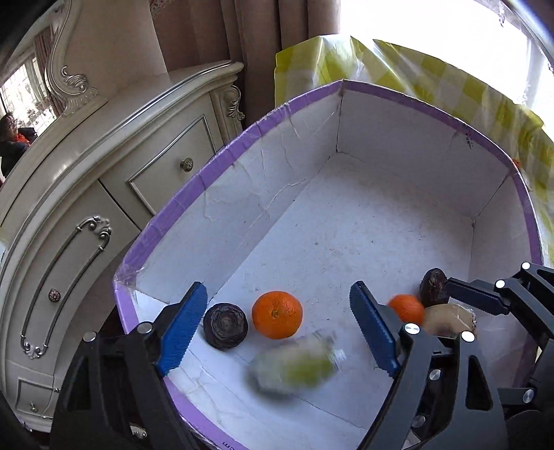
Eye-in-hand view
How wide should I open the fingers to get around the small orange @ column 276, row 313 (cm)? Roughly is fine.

4 cm.

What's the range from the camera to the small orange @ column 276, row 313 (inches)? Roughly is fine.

6 in.

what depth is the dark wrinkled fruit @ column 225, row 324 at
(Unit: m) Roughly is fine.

0.16 m.

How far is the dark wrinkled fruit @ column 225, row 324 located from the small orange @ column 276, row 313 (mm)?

45 mm.

